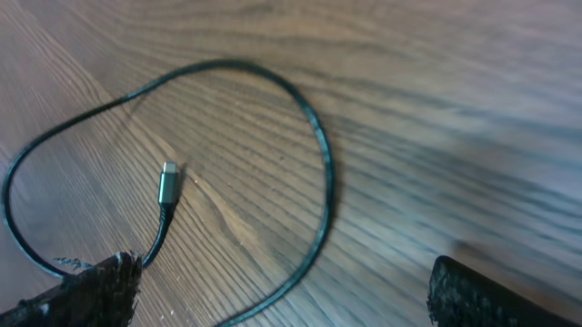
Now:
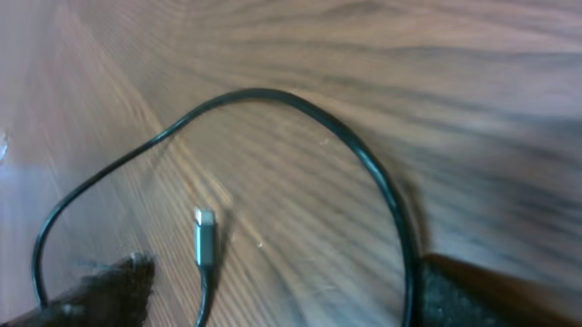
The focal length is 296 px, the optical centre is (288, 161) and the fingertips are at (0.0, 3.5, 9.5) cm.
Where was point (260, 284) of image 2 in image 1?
[203, 218]
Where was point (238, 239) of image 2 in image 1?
[187, 186]
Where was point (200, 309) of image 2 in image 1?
[157, 237]
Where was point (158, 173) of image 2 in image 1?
[113, 141]
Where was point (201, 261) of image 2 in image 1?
[162, 200]
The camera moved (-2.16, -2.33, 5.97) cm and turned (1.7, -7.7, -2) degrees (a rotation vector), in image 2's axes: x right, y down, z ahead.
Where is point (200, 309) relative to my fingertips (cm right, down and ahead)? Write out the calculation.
Match in image 1: (157, 237)
Lens distortion: small
Without the rotation = (157, 237) rotated by (-1.7, 7.7, 2) degrees = (199, 239)
Disparity in y = 239 − 309 = -70 px
Pixels from centre = 239 − 161 = 78 px
Depth = (focal length × move down − pixels from centre × move ahead) / disparity = (296 × (-2.33) − 78 × 5.97) / (-70) = (-689.68 − 465.66) / (-70) = -1155.34 / (-70) = 16.5 cm
Right of the camera = (x − centre x) × depth / focal length = (200 − 288) × 16.5 / 296 = -4.9 cm
Down from the camera = (y − centre y) × depth / focal length = (309 − 161) × 16.5 / 296 = 8.2 cm
Offset = (right, down, depth) − fingertips = (-4.9, 8.2, 16.5) − (0.0, 3.5, 9.5) = (-4.9, 4.7, 7.0) cm
Is that point where the fingertips would close? no
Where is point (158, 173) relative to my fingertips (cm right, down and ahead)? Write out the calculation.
Match in image 1: (113, 141)
Lens distortion: small
Without the rotation = (113, 141) rotated by (-1.7, 7.7, 2) degrees = (164, 146)
Disparity in y = 146 − 173 = -27 px
Pixels from centre = 146 − 161 = -15 px
Depth = (focal length × move down − pixels from centre × move ahead) / disparity = (296 × (-2.33) − (-15) × 5.97) / (-27) = (-689.68 − (-89.55)) / (-27) = -600.13 / (-27) = 22.2 cm
Right of the camera = (x − centre x) × depth / focal length = (158 − 288) × 22.2 / 296 = -9.8 cm
Down from the camera = (y − centre y) × depth / focal length = (173 − 161) × 22.2 / 296 = 0.9 cm
Offset = (right, down, depth) − fingertips = (-9.8, 0.9, 22.2) − (0.0, 3.5, 9.5) = (-9.8, -2.6, 12.7) cm
Is that point where the fingertips would close? no
